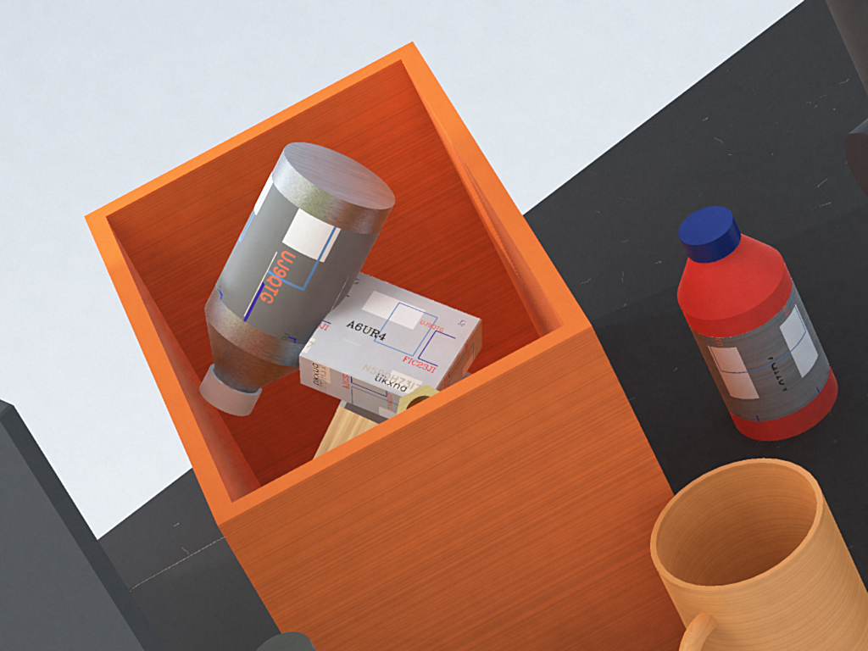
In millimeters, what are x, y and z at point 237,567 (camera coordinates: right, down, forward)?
(-109, 135, 2077)

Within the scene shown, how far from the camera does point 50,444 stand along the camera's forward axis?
373.0 centimetres

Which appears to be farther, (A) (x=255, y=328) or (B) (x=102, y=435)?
(B) (x=102, y=435)

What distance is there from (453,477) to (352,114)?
0.964 feet

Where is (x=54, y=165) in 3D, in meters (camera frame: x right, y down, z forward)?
(-0.418, -0.176, 4.116)

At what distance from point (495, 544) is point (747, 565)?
134 millimetres

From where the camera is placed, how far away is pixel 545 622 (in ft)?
6.064

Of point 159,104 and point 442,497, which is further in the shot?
point 159,104

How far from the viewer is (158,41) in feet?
13.866

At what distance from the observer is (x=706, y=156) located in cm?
220.7

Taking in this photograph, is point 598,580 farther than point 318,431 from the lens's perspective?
No

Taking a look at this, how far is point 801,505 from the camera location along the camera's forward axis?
1822 millimetres

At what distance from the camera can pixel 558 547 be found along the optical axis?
182.6cm

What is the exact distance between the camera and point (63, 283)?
3.936m

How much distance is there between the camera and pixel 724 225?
6.344 feet

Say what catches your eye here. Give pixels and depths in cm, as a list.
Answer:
- bottle (289, 269): 189.5 cm

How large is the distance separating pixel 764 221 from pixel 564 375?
1.301 feet

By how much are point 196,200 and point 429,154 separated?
0.131m
